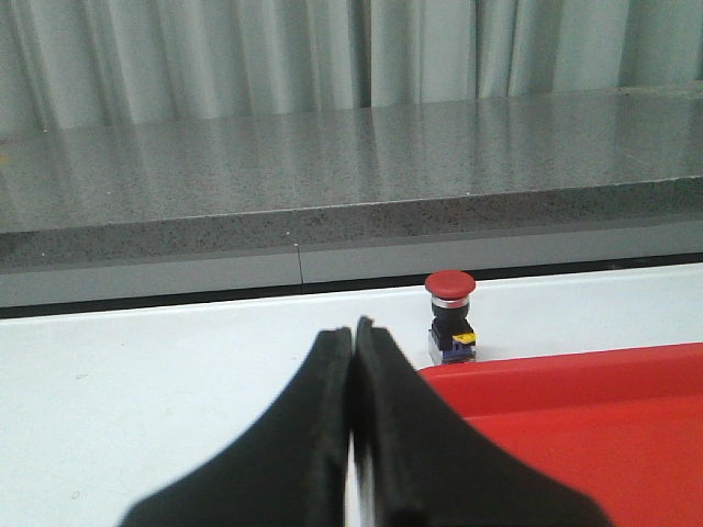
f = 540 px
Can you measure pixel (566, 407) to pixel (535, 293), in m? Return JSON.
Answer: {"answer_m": 0.174}
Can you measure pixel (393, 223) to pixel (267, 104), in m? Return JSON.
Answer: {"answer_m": 0.602}
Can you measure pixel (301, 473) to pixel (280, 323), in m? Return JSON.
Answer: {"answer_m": 0.469}
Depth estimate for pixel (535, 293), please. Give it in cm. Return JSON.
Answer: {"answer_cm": 53.9}
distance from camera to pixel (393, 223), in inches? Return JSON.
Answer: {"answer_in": 21.6}
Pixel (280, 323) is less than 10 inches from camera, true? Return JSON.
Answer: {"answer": false}
